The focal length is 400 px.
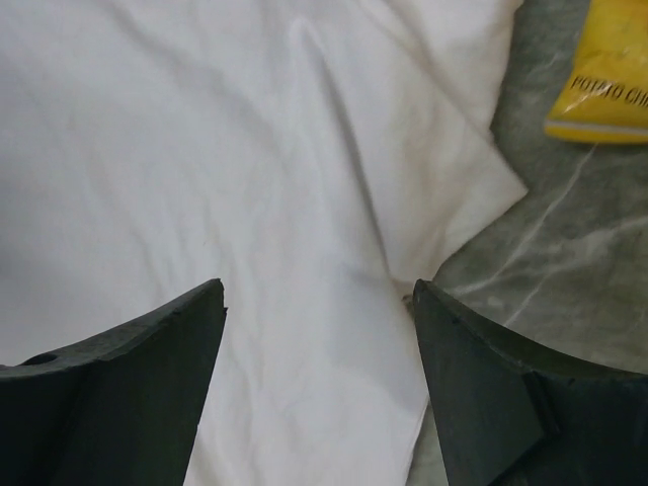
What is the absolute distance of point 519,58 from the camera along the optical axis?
0.185 metres

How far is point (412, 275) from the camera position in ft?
0.663

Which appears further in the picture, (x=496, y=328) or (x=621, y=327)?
(x=621, y=327)

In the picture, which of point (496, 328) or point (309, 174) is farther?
point (309, 174)

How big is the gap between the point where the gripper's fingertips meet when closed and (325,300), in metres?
0.084

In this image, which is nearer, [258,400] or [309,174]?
[309,174]

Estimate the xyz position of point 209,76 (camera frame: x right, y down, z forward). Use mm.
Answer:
(-70, -93, 224)

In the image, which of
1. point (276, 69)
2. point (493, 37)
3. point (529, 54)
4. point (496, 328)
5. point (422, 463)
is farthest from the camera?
point (422, 463)

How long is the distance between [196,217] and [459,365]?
0.191 meters

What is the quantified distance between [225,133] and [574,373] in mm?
209

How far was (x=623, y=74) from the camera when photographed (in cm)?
14.5

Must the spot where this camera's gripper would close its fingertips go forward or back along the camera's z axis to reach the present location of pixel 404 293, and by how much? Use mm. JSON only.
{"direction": "forward", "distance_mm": 66}

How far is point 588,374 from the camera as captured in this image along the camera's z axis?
6.3cm

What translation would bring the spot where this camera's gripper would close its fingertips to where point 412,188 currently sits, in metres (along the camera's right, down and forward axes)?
(0.043, -0.043, 0.036)

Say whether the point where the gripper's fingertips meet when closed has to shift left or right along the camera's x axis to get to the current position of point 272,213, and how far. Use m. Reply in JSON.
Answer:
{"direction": "left", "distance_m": 0.029}

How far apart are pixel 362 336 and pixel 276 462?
114 mm

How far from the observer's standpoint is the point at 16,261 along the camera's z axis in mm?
288

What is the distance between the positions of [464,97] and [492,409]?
136 millimetres

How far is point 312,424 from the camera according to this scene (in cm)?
25.3

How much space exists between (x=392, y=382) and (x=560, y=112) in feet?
0.541

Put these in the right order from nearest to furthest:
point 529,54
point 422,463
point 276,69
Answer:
point 529,54 < point 276,69 < point 422,463

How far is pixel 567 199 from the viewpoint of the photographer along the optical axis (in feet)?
0.632

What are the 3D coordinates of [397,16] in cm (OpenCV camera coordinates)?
(2.5, -8.6, 15.2)

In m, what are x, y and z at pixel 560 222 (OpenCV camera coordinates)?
(0.113, -0.009, 0.196)

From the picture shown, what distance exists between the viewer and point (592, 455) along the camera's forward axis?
0.051 meters

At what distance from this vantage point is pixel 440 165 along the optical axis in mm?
180

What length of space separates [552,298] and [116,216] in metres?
0.263
